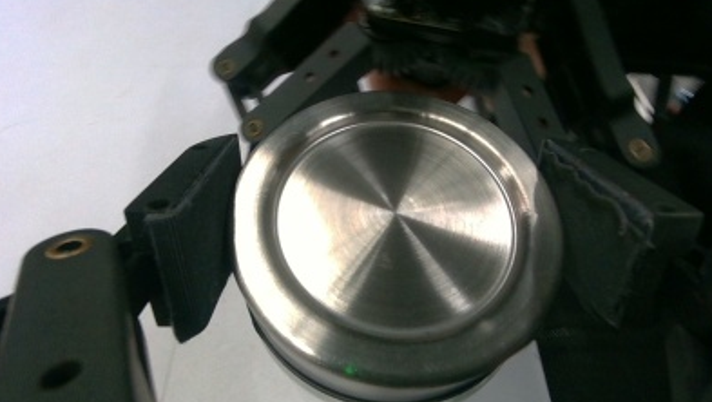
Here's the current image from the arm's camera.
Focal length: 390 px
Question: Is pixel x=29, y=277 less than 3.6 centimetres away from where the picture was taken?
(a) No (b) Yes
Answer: a

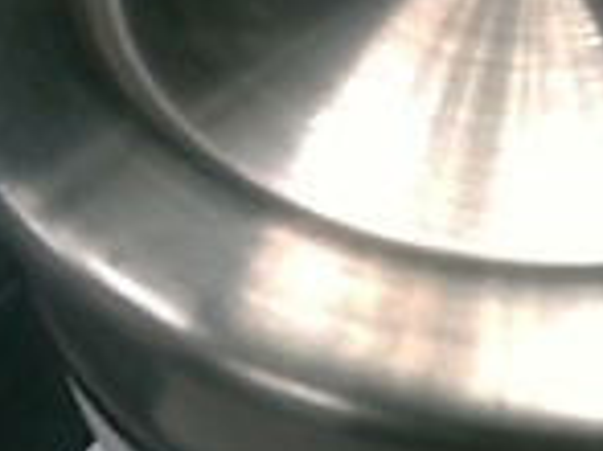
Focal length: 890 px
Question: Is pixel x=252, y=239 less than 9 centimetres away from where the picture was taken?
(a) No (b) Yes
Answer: b

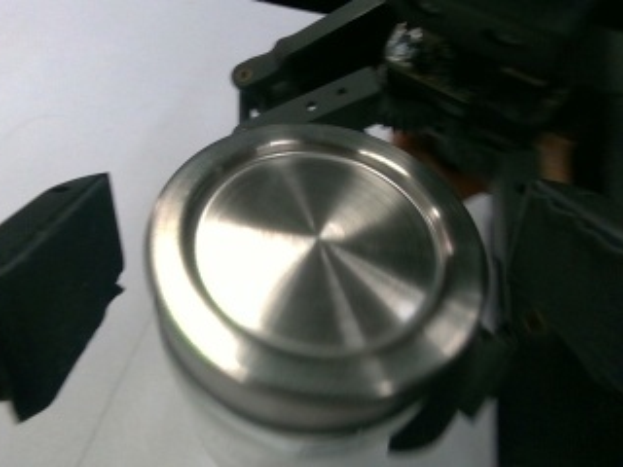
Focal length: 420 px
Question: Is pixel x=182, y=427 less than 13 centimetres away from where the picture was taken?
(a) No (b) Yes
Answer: a

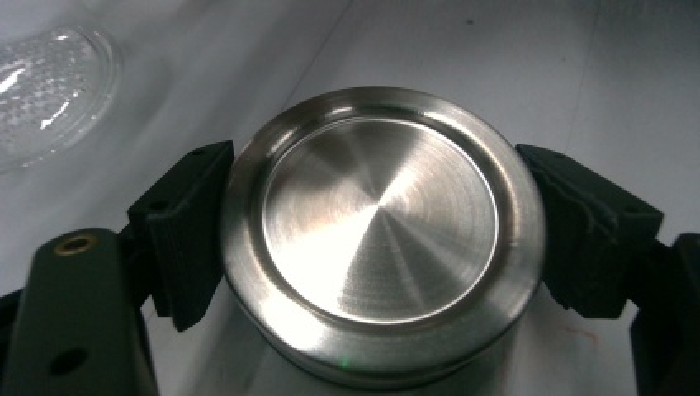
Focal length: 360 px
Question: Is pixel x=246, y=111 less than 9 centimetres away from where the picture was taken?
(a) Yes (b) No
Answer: b

